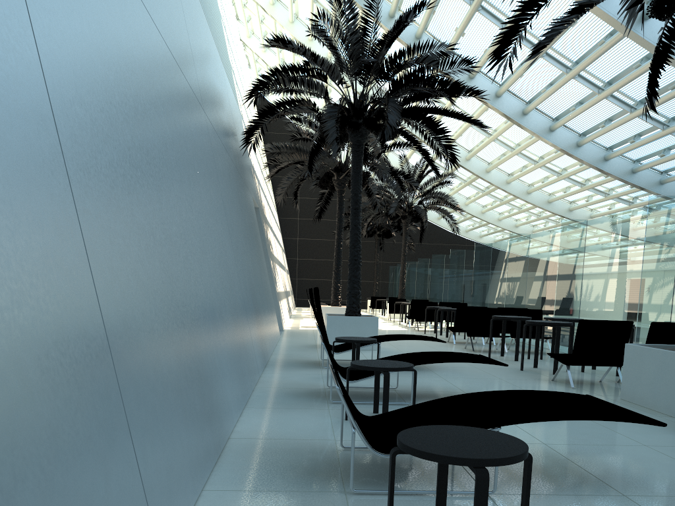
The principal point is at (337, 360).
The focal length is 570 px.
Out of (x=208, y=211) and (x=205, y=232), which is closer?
(x=205, y=232)

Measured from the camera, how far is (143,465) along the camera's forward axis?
2320 mm

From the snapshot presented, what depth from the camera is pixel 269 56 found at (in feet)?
91.6

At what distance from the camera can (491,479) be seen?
3.58 meters

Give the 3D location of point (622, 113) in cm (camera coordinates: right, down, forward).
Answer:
(755, -652, 1521)

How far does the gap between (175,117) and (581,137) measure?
16025mm

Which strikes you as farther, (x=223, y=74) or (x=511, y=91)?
(x=511, y=91)

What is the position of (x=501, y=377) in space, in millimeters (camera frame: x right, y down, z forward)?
(2299, 251, 8033)

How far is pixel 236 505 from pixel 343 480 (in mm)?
728

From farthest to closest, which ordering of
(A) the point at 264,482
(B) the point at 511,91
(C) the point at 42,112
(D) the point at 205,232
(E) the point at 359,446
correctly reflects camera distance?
(B) the point at 511,91 > (D) the point at 205,232 > (E) the point at 359,446 > (A) the point at 264,482 > (C) the point at 42,112

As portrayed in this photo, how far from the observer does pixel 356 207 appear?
37.3 feet

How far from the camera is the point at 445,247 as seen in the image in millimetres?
36102

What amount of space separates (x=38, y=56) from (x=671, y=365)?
5853 millimetres

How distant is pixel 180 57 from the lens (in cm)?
574

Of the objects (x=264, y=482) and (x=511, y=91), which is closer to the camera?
(x=264, y=482)

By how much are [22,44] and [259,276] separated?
8.62 metres

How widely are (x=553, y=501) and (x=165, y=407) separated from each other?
217 cm

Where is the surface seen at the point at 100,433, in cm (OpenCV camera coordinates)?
(-81, 25, 196)

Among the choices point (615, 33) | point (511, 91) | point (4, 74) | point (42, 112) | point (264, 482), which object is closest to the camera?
point (4, 74)

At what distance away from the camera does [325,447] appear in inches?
165

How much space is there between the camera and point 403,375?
7903mm

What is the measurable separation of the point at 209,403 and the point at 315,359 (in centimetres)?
558

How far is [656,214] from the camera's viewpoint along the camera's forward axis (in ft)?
27.1
